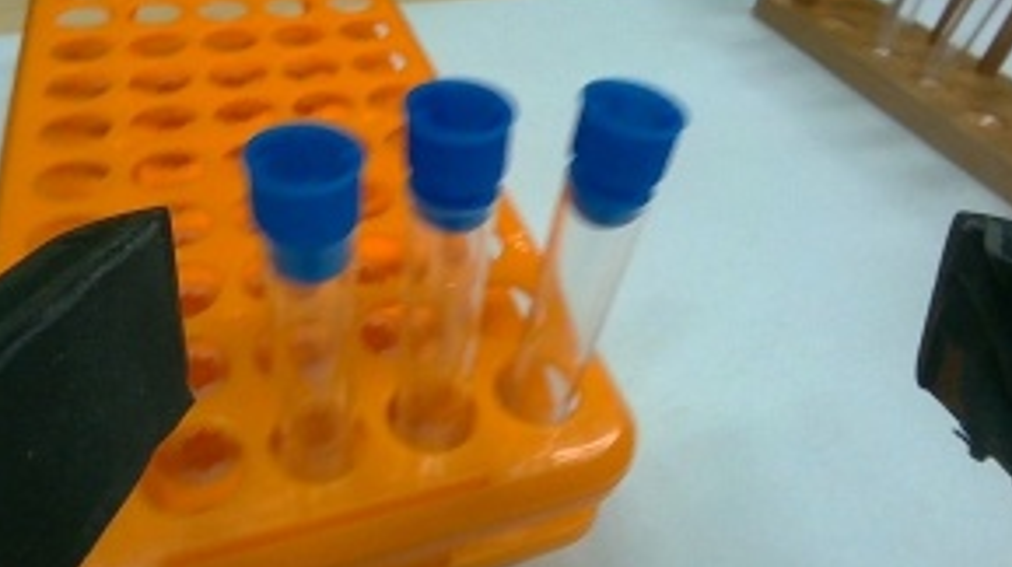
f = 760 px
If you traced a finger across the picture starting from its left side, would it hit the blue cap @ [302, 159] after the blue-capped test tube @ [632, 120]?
no

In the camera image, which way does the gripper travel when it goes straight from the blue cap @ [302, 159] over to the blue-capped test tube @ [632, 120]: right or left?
right

